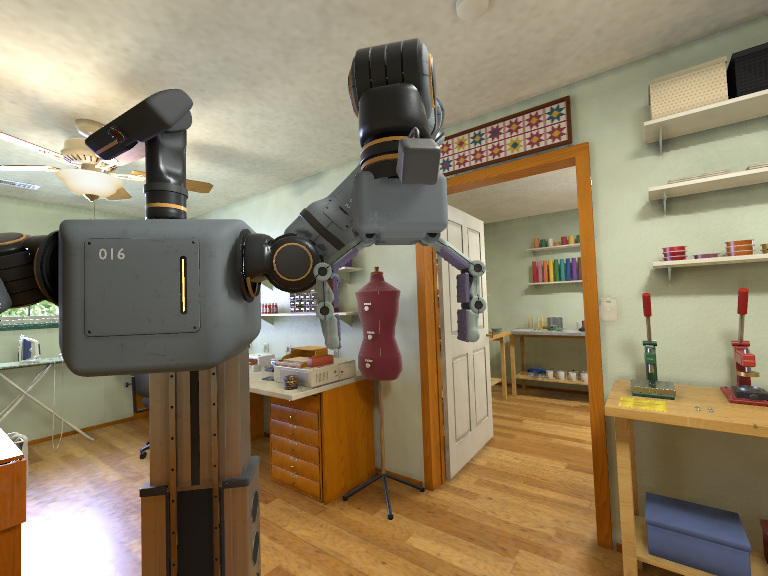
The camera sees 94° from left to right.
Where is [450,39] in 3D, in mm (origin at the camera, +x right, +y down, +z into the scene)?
(295, -1103, 1587)

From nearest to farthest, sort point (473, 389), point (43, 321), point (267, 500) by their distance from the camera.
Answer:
point (267, 500) < point (473, 389) < point (43, 321)

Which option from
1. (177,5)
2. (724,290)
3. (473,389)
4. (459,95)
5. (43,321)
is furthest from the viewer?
(43,321)

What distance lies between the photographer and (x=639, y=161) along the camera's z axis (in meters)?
1.76

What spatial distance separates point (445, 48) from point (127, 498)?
132.68 inches

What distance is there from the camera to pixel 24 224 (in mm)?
3589

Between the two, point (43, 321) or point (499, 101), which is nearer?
point (499, 101)

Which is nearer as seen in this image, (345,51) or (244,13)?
(244,13)

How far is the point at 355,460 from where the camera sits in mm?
2531

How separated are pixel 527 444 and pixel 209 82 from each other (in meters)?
3.49

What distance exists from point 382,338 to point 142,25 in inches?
75.41

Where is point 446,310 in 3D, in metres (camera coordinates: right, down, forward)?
(0.458, 0.165, 2.623)

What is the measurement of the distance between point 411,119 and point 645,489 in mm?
2206

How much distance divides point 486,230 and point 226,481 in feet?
17.28

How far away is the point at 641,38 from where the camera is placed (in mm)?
1622

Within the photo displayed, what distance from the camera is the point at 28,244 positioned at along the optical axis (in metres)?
0.53

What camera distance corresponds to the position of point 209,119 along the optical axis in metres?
2.19

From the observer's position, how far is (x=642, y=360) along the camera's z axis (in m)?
1.74

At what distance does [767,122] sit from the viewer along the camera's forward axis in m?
1.50

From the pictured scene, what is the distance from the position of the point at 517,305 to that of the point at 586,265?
3.43m

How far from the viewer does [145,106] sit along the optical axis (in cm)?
49.9

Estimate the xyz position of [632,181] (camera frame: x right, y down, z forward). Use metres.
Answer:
(1.234, -0.529, 1.776)

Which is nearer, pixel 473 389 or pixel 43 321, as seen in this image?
pixel 473 389
